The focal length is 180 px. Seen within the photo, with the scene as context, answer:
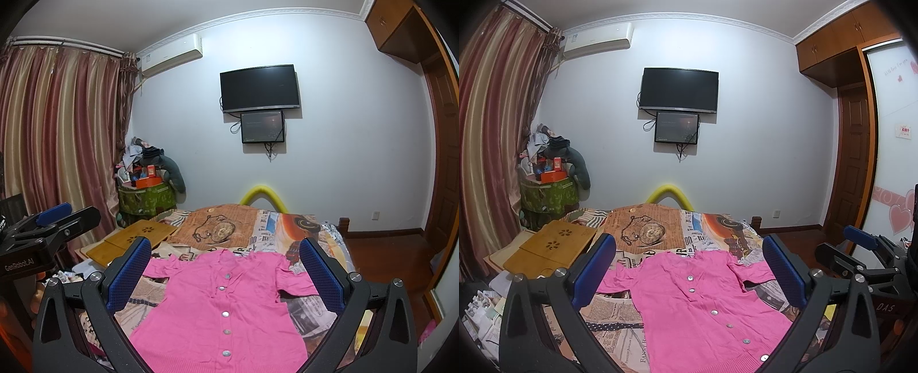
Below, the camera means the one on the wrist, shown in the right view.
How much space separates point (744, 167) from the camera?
1748 millimetres

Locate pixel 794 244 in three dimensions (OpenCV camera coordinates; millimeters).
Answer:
(1220, 680, 1711)

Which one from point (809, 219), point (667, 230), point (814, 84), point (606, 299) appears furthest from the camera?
point (809, 219)

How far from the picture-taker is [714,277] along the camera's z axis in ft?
1.556

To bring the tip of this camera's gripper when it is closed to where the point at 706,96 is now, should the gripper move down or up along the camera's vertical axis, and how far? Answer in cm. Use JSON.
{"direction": "up", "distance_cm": 86.7}

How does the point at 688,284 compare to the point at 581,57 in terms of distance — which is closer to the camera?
the point at 688,284

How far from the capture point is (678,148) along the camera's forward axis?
1.661 meters

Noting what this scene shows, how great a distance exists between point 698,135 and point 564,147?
1318mm

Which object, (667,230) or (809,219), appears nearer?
(667,230)

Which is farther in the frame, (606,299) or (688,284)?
(688,284)

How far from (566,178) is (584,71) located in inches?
47.18

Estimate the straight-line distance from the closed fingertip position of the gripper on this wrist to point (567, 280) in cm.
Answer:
9.2

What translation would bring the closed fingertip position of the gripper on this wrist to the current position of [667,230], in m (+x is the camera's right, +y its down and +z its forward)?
(-0.105, 0.186, 0.696)

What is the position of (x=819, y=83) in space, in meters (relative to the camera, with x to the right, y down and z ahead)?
(1.747, -1.373, 1.571)

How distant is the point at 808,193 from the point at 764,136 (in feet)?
3.168

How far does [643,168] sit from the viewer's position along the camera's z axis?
1.679m

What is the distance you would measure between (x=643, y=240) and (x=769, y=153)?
1.556 meters

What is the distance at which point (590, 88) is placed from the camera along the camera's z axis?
1440mm

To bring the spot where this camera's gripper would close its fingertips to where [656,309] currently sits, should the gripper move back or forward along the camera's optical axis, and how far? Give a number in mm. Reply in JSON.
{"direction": "forward", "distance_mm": 210}

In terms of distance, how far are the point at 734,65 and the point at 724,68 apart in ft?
0.413

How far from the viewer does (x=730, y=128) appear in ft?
5.417

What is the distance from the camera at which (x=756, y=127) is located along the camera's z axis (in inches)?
65.47

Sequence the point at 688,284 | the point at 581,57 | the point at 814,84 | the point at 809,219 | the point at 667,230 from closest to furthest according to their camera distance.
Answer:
the point at 688,284
the point at 667,230
the point at 581,57
the point at 814,84
the point at 809,219

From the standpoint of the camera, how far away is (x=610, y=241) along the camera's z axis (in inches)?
4.19

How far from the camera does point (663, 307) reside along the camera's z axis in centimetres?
35.2

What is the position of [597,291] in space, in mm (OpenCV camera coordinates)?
(-259, 301, 386)

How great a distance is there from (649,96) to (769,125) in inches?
49.28
